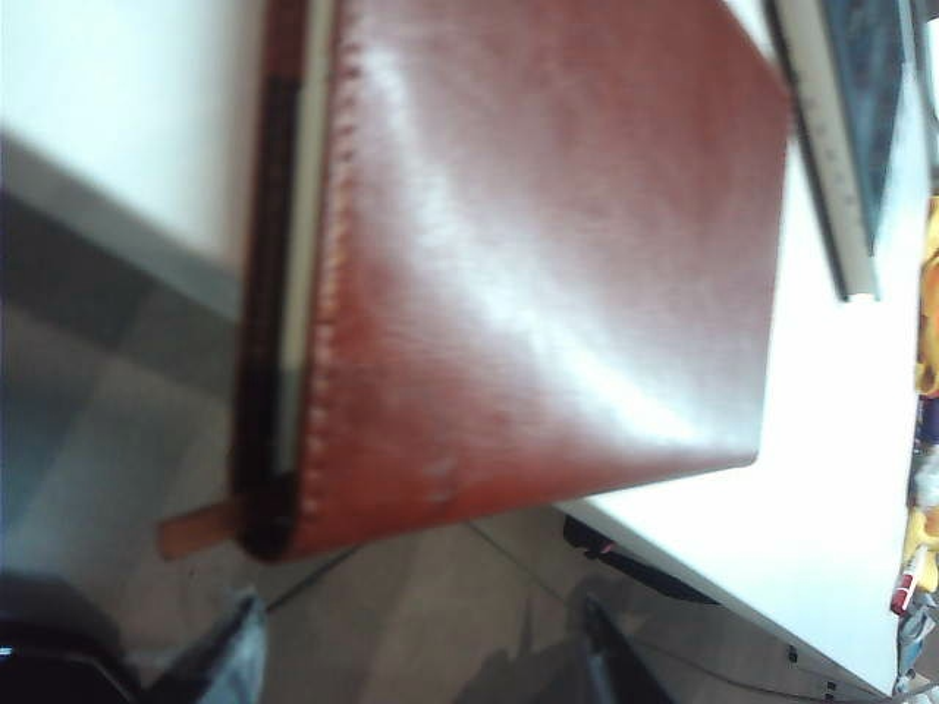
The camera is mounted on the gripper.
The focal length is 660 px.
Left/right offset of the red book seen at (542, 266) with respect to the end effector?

Right 2.1 cm

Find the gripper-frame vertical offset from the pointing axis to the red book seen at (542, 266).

Up 3.0 cm

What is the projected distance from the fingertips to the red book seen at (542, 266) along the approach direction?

~6.1 cm

